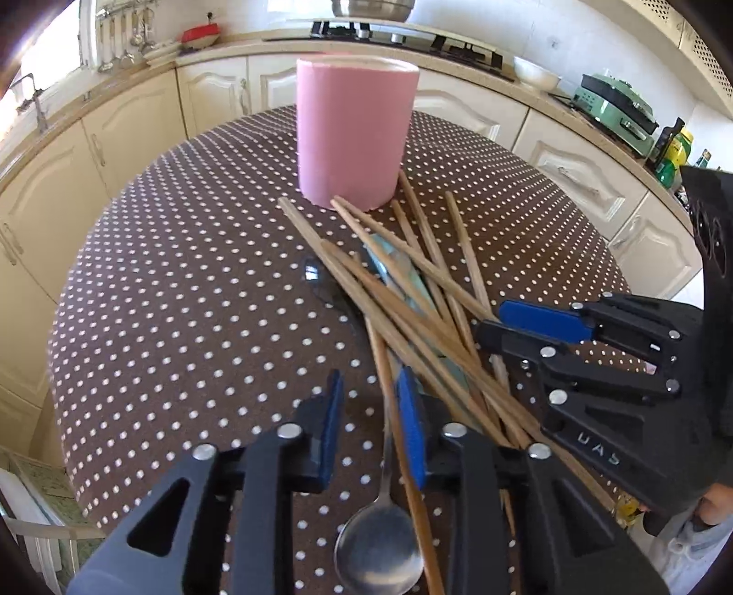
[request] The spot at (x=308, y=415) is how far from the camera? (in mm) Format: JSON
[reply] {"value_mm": 83}
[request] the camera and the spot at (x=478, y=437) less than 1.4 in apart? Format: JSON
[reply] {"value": false}
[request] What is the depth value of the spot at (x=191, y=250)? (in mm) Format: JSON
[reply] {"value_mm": 170}
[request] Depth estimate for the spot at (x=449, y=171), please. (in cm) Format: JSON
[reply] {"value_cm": 26.4}
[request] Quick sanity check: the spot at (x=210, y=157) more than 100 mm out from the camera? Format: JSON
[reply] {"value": true}
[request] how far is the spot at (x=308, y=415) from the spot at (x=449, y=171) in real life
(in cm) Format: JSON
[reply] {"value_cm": 26.9}
